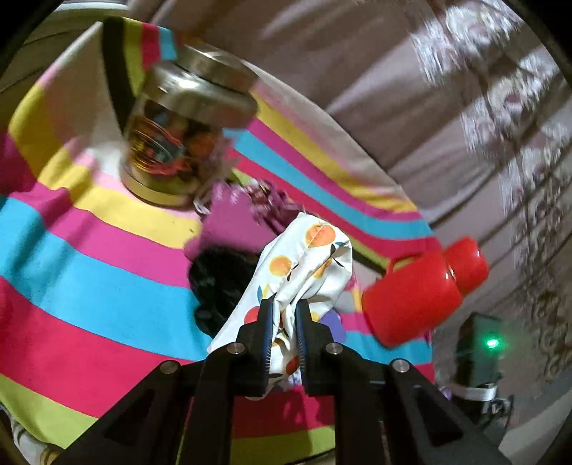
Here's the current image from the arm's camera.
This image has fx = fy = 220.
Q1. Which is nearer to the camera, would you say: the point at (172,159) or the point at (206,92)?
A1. the point at (206,92)

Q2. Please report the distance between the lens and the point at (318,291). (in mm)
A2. 119 mm

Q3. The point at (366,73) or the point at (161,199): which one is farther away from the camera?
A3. the point at (366,73)

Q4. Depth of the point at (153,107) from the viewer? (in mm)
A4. 142 mm

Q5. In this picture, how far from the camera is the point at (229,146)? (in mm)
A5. 210 mm

